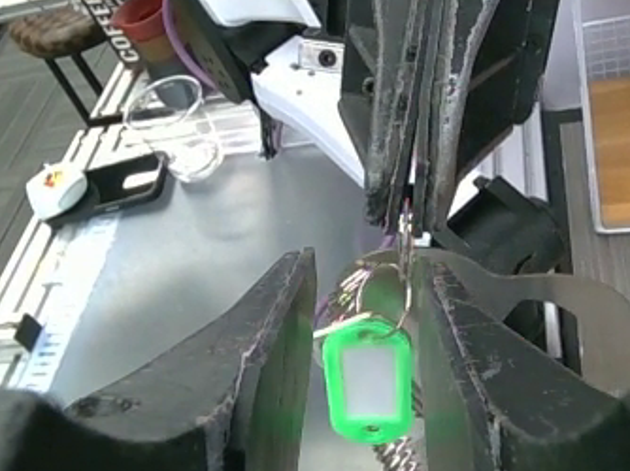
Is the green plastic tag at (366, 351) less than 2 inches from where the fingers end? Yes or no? Yes.
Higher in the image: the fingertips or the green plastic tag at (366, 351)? The fingertips.
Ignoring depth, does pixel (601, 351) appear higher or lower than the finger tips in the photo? Lower.
